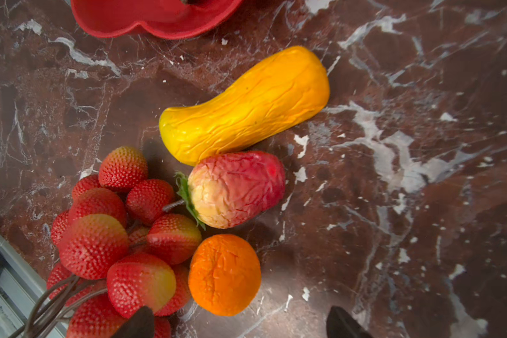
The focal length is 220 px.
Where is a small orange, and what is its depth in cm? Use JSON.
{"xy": [224, 274], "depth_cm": 13.7}
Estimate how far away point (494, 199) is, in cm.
12.9
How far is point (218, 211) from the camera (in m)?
0.134
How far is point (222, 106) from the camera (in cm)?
14.0
